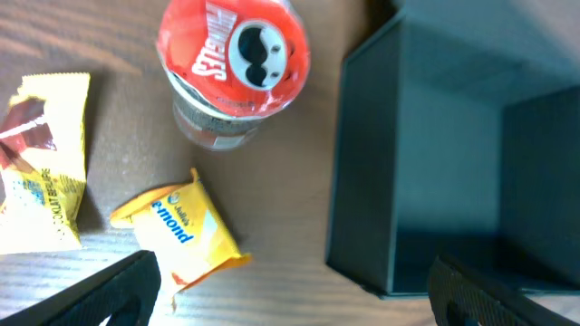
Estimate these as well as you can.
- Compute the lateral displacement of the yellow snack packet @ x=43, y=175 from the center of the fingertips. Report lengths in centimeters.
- Left 14.8 cm.
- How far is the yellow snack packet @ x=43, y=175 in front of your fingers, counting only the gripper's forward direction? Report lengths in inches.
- 3.2 in.
